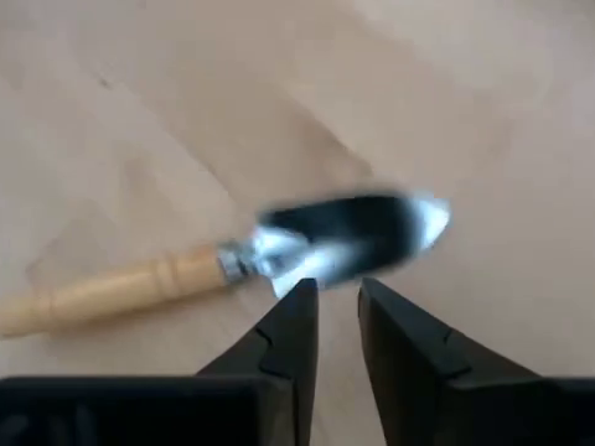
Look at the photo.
The distance between the camera and the point at <417, 150> comes out to 155 mm.
The depth of the point at <119, 240> is 174 mm.
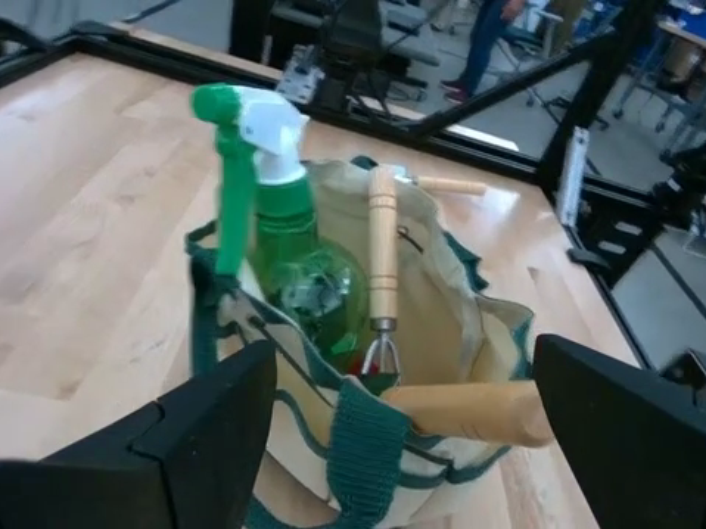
The distance between the camera and the point at <143, 139> comes out to 536 mm.
The depth of the point at <599, 227> is 804 mm.
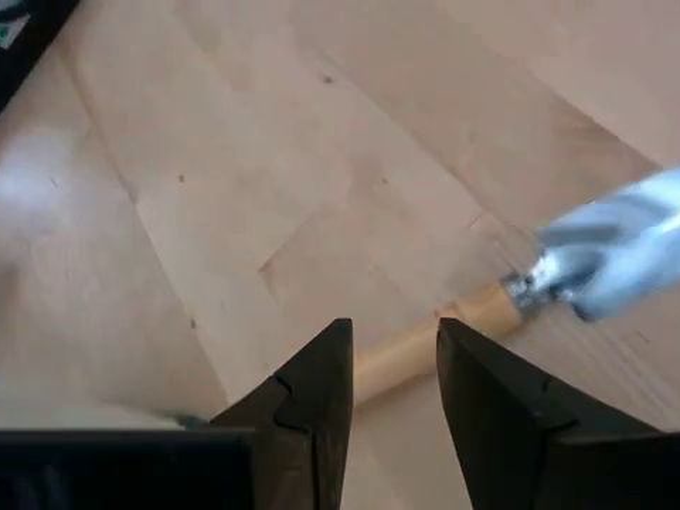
The distance between the camera and the point at <115, 350> comes out to 256 mm.
The depth of the point at <176, 183> is 263 mm.
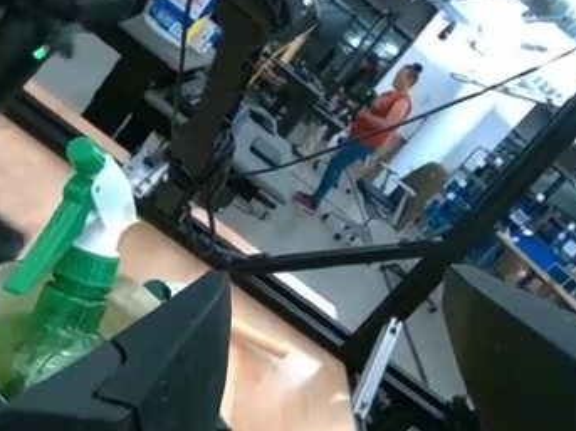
The distance between the camera and the point at <182, 96> comes out to 1098 mm.
The depth of the point at <497, 403> is 86 mm.
